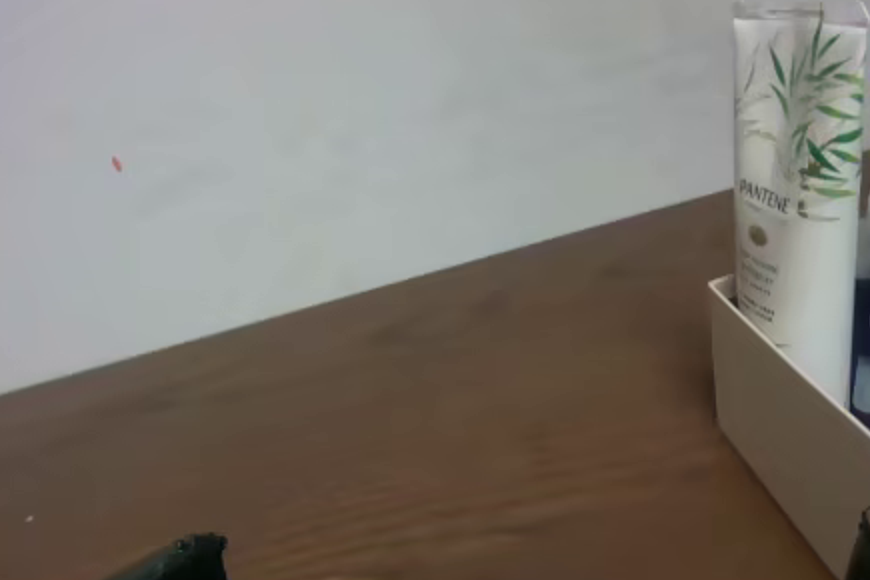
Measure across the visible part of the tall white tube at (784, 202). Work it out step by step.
Real span ≈ 4.7 cm
Edges: (736, 200), (856, 205)
Span in pixels = √((856 - 736)² + (205 - 200)²) = 120 px
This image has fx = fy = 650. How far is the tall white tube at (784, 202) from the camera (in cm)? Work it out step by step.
Distance from the camera = focal length · real span / span in pixels = 650 · 4.7 / 120 = 25.5 cm
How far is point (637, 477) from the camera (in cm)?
34.0
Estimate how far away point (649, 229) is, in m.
0.598
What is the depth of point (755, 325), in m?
0.279
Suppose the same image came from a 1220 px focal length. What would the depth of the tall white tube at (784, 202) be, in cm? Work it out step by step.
Distance from the camera = focal length · real span / span in pixels = 1220 · 4.7 / 120 = 47.8 cm
